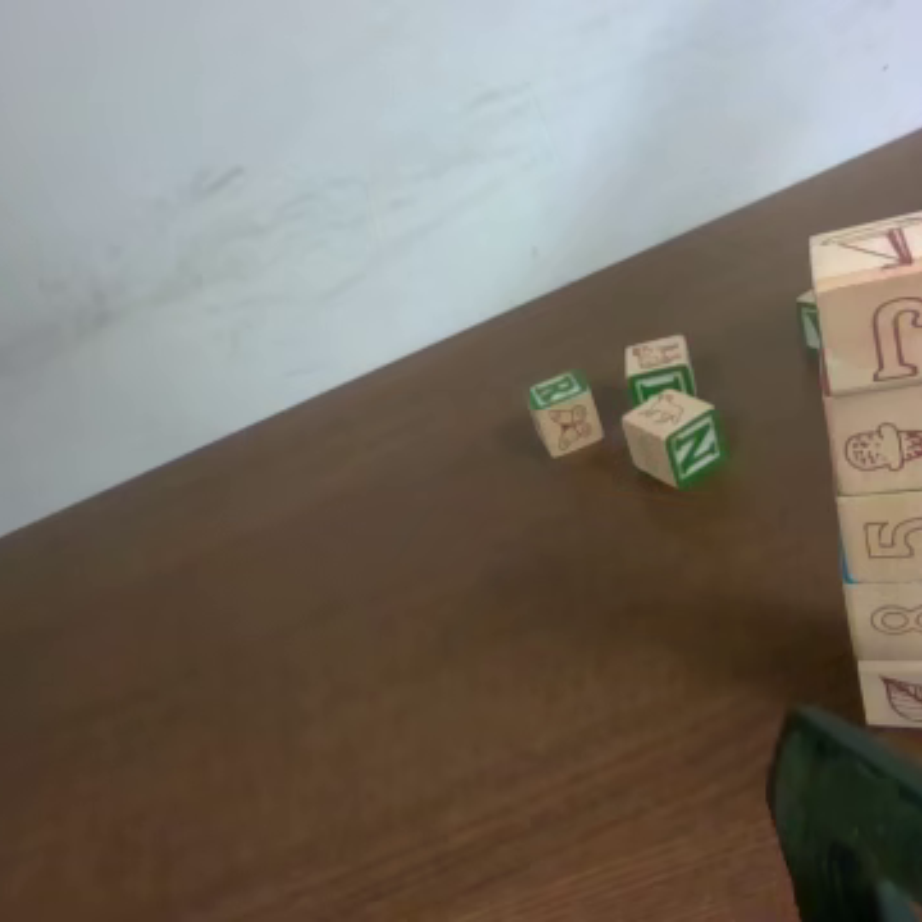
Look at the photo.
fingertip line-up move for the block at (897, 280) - right: 112 millimeters, then up: 30 millimeters
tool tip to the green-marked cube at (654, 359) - 365 millimeters
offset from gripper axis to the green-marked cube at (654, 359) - right: 144 millimeters, then down: 65 millimeters
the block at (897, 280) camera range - 174 millimeters
